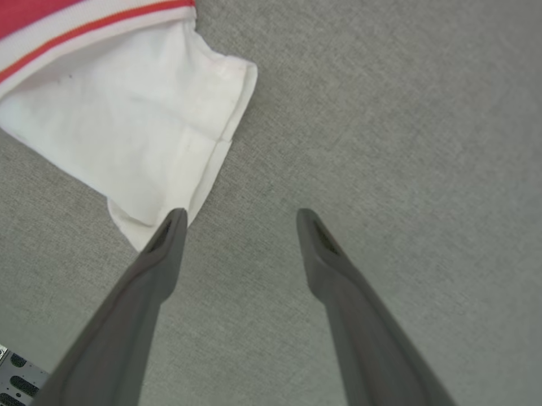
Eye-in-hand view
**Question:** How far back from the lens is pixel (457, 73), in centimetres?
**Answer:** ~16.5 centimetres

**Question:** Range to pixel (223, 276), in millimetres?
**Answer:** ~163 millimetres

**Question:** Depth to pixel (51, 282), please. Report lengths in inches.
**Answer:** ~6.0 inches

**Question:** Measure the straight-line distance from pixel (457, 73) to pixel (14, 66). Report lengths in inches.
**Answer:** ~8.7 inches

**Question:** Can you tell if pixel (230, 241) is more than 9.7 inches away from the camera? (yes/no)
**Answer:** no

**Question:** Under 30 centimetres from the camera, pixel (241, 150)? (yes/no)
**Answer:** yes

